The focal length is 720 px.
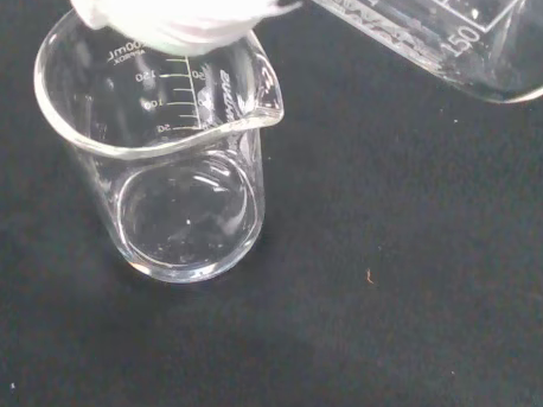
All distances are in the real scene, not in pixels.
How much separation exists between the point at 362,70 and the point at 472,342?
0.444ft

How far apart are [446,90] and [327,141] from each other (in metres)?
0.062

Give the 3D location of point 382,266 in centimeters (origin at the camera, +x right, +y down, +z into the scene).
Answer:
(4.4, 2.5, 29.1)

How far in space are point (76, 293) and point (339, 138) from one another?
13.0 centimetres

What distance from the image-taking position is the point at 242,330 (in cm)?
27.8

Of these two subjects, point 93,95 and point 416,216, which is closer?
point 93,95

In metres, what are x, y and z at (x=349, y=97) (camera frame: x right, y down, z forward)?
(0.036, -0.049, 0.333)

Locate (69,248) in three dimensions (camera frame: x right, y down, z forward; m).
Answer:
(-0.083, 0.019, 0.296)

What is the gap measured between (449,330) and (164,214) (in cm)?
11.9

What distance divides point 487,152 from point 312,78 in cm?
8.5

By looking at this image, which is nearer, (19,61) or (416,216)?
(416,216)

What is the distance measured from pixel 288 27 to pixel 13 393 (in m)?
0.206

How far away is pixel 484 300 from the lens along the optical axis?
0.284m

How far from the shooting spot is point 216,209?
0.288m

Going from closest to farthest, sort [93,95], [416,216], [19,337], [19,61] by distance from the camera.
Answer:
[93,95] < [19,337] < [416,216] < [19,61]

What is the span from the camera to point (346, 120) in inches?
12.85

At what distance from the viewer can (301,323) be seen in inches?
11.02

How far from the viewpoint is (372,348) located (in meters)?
0.275

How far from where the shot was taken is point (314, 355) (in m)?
0.274

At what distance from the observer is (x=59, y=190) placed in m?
0.310

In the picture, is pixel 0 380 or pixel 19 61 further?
pixel 19 61

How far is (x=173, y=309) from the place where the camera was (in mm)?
283

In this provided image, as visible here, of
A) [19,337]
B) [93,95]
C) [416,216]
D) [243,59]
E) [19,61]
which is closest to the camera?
[243,59]
